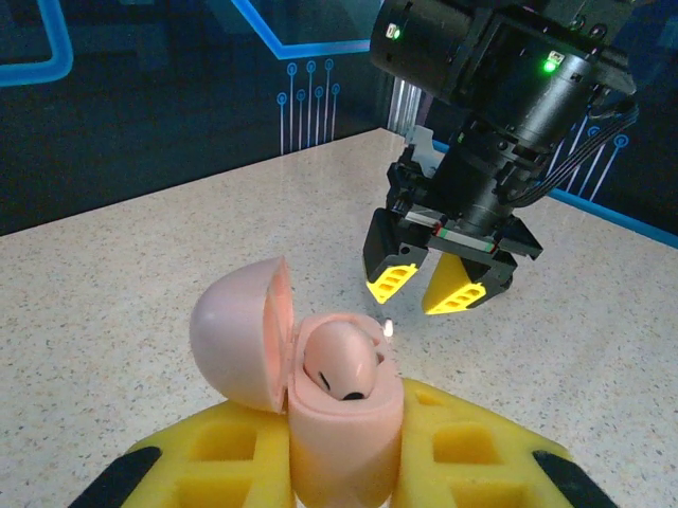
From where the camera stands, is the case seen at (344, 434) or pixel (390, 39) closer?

The case seen at (344, 434) is in front.

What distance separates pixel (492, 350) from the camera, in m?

It's about 0.353 metres away.

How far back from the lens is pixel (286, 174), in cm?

The camera is 59.2 centimetres from pixel (286, 174).

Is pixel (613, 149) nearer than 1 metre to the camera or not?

Yes

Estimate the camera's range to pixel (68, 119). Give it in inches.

That's 16.4 inches.

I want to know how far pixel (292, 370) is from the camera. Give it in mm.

Roughly 72 millimetres.

